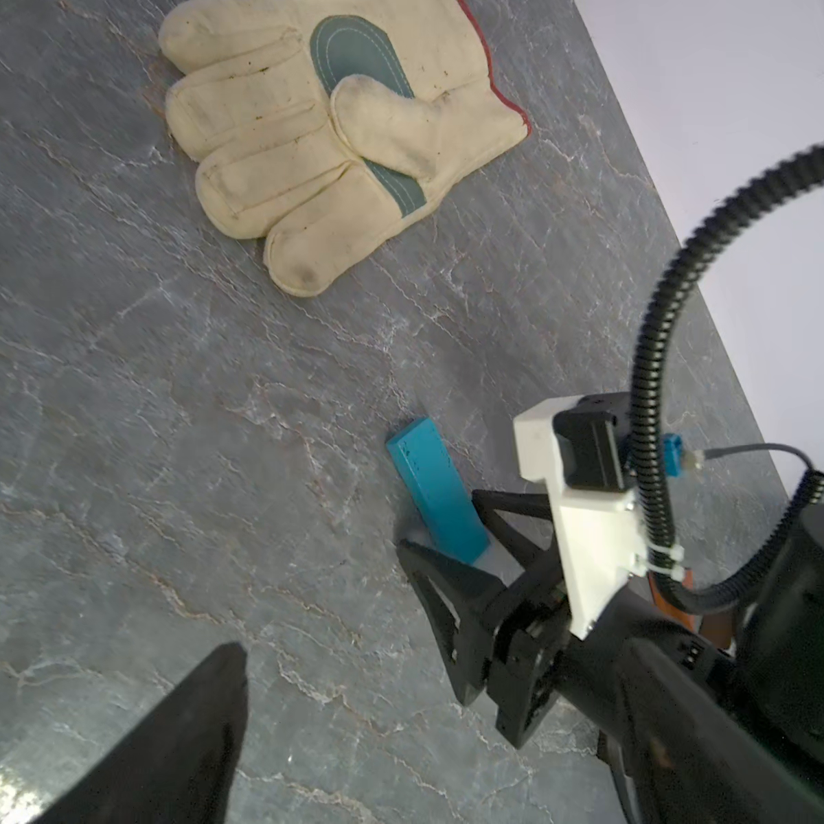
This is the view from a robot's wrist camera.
How far do I need to slide sideways to line up with the glove at (338, 107)? A rough figure will do.
Answer: 2 inches left
gripper pushed 4 inches where it points... still short of the glove at (338, 107)?
Answer: Yep
